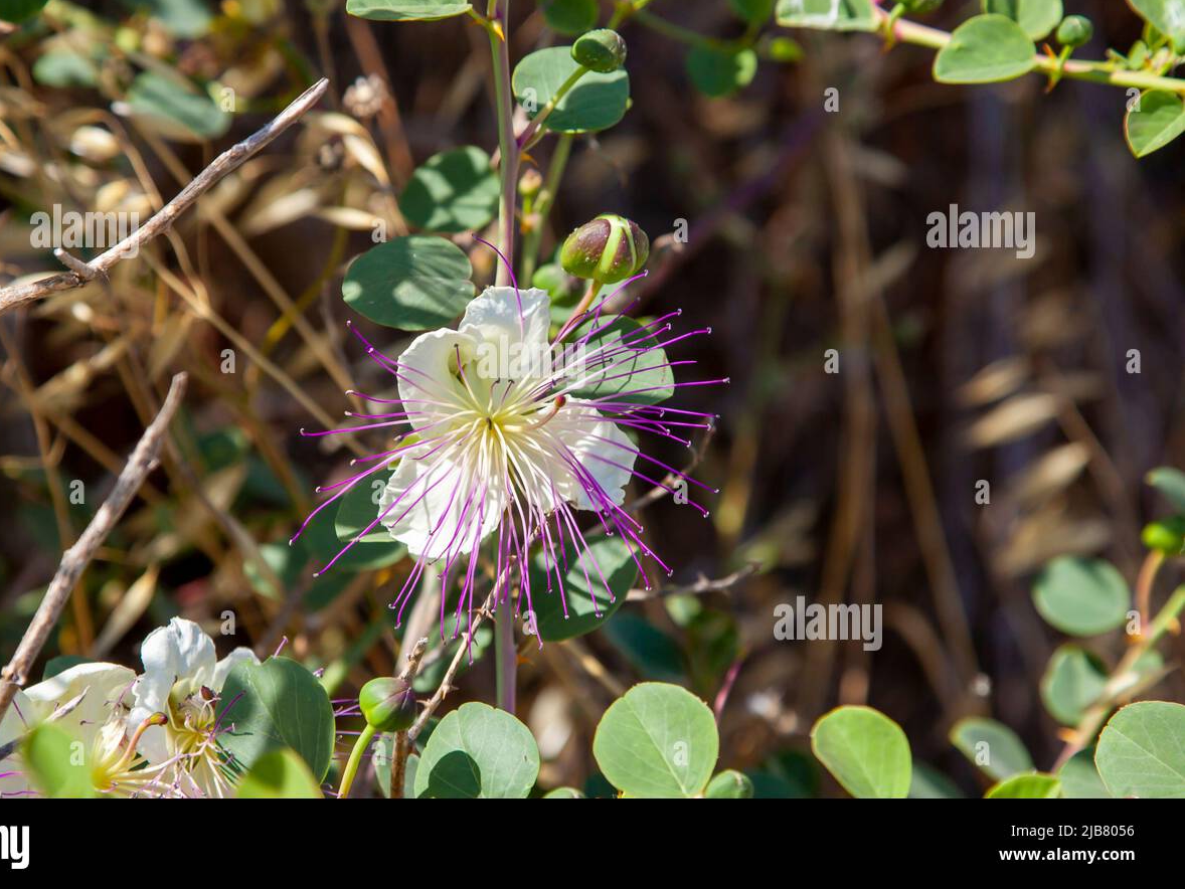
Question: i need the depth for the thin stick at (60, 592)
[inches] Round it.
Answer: 14 inches

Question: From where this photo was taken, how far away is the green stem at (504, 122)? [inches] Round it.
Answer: 15 inches

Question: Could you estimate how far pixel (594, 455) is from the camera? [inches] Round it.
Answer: 15 inches

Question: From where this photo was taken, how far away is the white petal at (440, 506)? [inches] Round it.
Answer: 15 inches

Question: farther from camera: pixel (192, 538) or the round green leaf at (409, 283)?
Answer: pixel (192, 538)

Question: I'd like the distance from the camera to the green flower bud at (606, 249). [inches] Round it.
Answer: 14 inches

